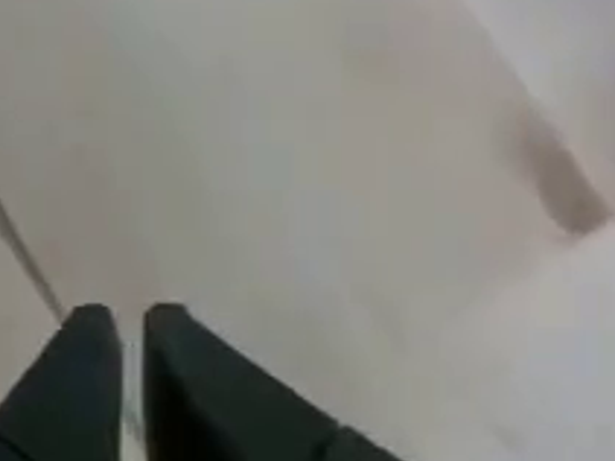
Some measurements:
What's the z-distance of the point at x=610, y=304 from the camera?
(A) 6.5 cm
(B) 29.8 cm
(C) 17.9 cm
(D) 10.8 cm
(C) 17.9 cm
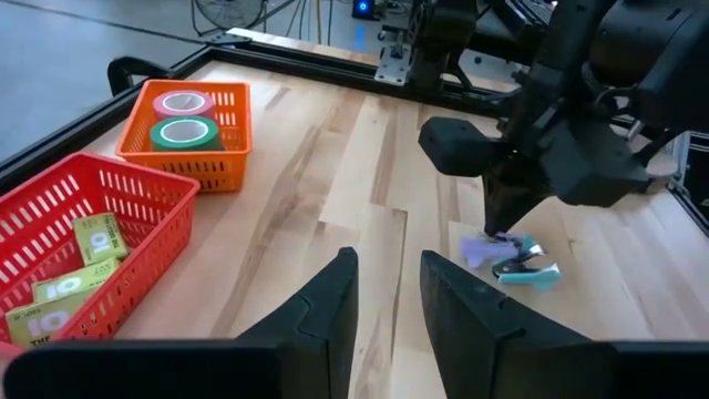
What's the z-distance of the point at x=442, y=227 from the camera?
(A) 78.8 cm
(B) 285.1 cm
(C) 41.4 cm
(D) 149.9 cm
(C) 41.4 cm
